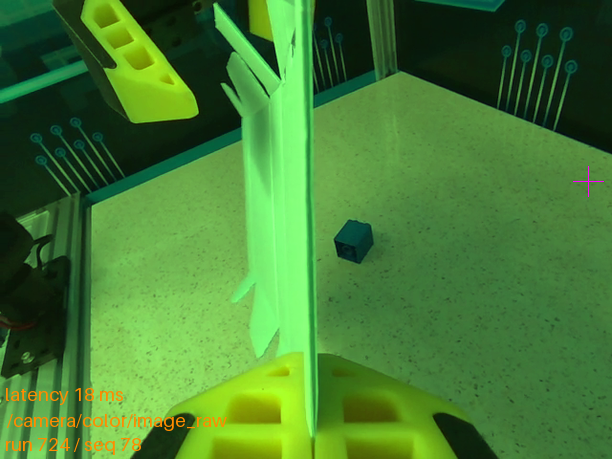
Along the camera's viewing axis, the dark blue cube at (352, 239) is 442 mm out.
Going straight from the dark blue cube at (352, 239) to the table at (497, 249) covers 163 mm.
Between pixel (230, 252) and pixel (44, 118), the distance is 458 mm.
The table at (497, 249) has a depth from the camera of 422 mm.
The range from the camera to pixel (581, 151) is 507 mm.
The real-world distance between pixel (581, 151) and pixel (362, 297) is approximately 374 mm.
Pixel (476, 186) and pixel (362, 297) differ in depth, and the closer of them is pixel (362, 297).
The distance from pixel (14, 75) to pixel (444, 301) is 749 mm.
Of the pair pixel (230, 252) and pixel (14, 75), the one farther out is pixel (14, 75).
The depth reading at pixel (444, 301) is 390 mm.
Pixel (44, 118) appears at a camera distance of 666 mm.
